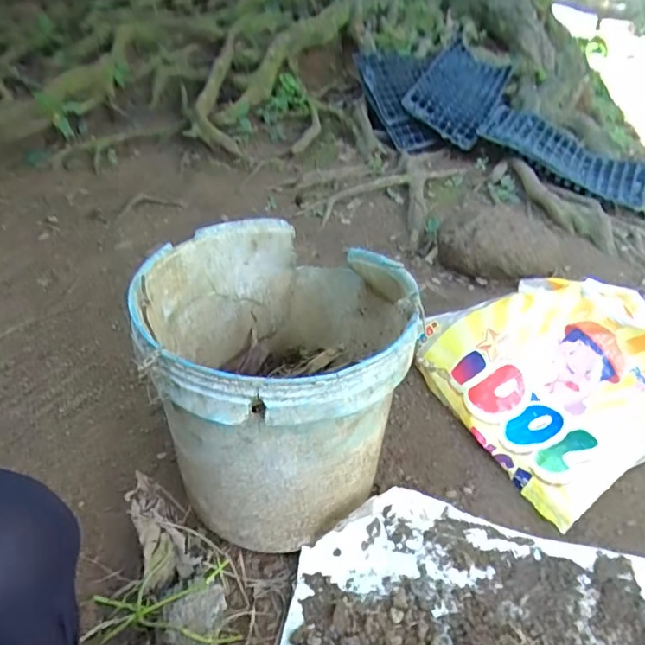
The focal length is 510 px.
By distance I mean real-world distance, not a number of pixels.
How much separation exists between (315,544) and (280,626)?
0.094 m

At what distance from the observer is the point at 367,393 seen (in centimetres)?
45.7

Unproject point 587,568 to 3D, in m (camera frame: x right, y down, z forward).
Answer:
(0.340, 0.316, 0.654)

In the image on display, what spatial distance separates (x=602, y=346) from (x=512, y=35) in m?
1.499

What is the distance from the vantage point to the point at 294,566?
627 mm

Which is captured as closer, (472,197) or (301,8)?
(472,197)

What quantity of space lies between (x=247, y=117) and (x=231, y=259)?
1084mm

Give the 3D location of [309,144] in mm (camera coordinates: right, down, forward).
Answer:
(-41, -545, 1562)

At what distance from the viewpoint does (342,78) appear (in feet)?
5.923

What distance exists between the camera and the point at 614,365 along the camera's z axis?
764mm

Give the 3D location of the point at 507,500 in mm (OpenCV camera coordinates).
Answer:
(264, 254, 728)

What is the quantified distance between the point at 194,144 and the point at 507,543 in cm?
134.9

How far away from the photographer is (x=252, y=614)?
0.586m

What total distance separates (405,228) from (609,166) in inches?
30.89

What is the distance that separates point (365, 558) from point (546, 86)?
1771 mm

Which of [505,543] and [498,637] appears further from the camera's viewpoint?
[505,543]

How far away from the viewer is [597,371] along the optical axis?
0.771m

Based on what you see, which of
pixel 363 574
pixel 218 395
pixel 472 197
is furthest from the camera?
pixel 472 197

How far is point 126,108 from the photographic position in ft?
6.195

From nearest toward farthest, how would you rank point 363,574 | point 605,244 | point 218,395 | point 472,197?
point 218,395
point 363,574
point 605,244
point 472,197

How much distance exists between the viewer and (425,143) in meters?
1.620

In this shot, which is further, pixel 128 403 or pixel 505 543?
pixel 128 403

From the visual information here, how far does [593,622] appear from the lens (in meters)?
0.607
